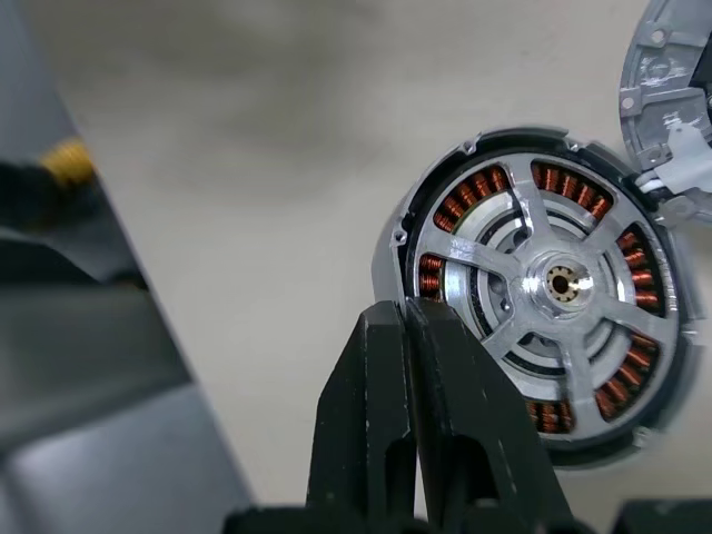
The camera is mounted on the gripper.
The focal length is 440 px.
Between the point at (278,146) and the rotor at pixel (563,287), the one that comes first in depth is the rotor at pixel (563,287).
The housing at pixel (453,209) has a depth from the camera of 12.7 cm.
The rotor at pixel (563,287) and the housing at pixel (453,209) are 3.7 cm apart.
With the point at (606,446) set to zero depth, the point at (348,159) sits at 4.1 cm.
